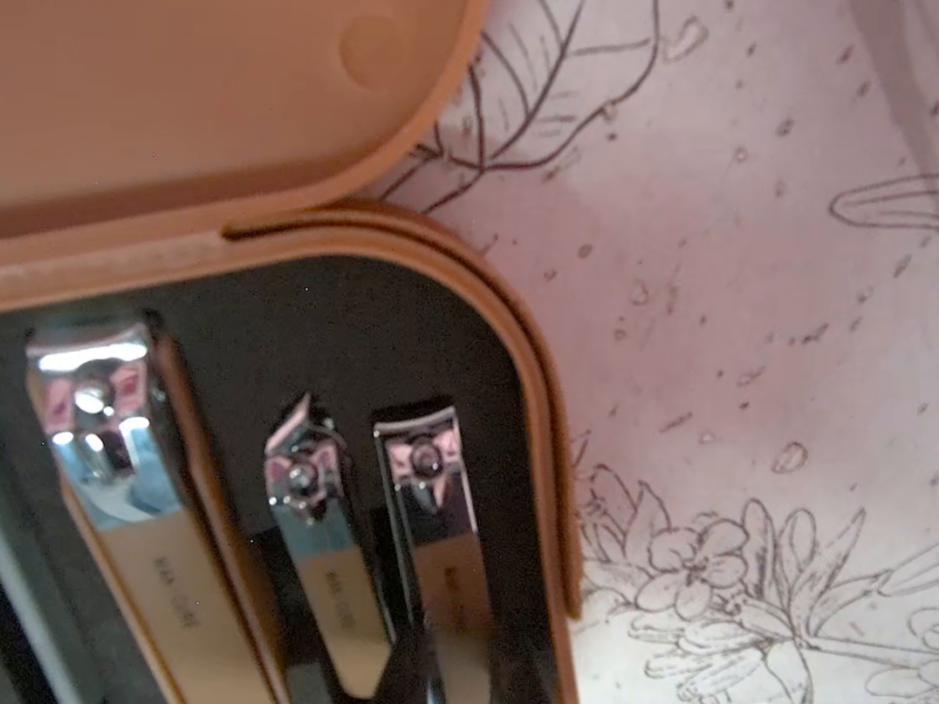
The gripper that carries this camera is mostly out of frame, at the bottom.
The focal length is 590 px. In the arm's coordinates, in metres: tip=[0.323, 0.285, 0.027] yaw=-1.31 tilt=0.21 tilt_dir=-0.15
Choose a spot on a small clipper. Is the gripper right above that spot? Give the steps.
Small clipper: pixel (307, 464)
Spot straight below the gripper: (463, 658)
Gap right in the picture ≈ -0.022 m
Gap up in the picture ≈ 0.035 m
Picture right, in the arm's axes = (cos(yaw), sin(yaw)) = (cos(-1.31), sin(-1.31)) = (0.258, -0.966)
Picture up, in the arm's axes = (-sin(yaw), cos(yaw)) = (0.966, 0.258)
Move = gap right * picture right + gap up * picture up = -0.022 * (0.258, -0.966) + 0.035 * (0.966, 0.258) = (0.028, 0.030) m
New position = tip + move = (0.323, 0.285) + (0.028, 0.030) = (0.351, 0.315) m
Distance to move = sqrt(0.028^2 + 0.030^2) = 0.041 m
Lined up (within 0.02 m)? 0.041 >= 0.02, so no
